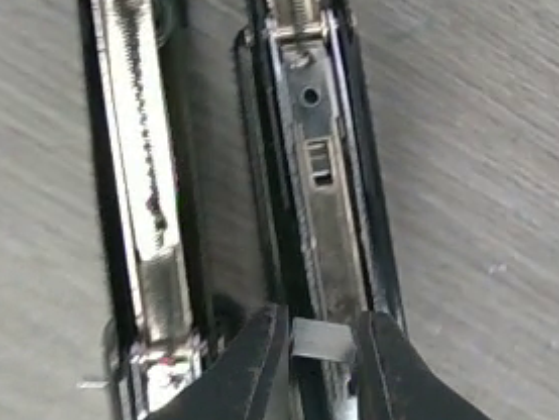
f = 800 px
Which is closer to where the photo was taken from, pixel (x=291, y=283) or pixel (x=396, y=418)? pixel (x=396, y=418)
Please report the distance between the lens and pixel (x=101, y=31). ~0.181 metres
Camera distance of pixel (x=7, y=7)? ~0.208 metres
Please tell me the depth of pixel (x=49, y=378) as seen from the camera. ~0.213 metres
